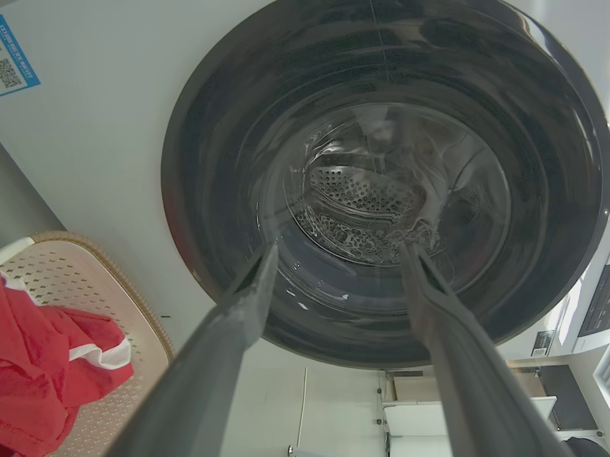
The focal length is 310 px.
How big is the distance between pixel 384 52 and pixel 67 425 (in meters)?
0.549

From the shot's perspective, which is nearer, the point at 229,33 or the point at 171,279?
the point at 229,33

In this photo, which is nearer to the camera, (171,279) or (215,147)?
(215,147)

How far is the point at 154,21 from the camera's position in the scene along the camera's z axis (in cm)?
30.5

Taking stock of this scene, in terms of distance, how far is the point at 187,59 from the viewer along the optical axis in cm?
31.4

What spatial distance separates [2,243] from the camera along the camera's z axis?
1.397 ft

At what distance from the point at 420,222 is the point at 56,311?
48.6 centimetres

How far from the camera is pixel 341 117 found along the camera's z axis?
0.321 meters

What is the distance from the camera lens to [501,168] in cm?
30.3

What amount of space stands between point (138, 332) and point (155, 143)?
0.270m

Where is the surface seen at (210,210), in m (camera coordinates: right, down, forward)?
(-0.109, -0.020, 0.372)

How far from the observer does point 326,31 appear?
26.4 cm

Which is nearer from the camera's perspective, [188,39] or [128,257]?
[188,39]

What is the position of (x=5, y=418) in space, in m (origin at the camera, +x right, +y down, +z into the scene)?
(-0.296, 0.187, 0.303)

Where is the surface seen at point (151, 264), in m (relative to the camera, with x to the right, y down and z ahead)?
(-0.218, 0.052, 0.459)

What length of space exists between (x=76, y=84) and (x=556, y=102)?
478 mm

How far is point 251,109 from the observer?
30.9 centimetres

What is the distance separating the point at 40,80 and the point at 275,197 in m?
0.281

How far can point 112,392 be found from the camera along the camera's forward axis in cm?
46.7

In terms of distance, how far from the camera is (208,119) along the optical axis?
0.318 meters

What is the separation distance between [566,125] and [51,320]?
0.625 m
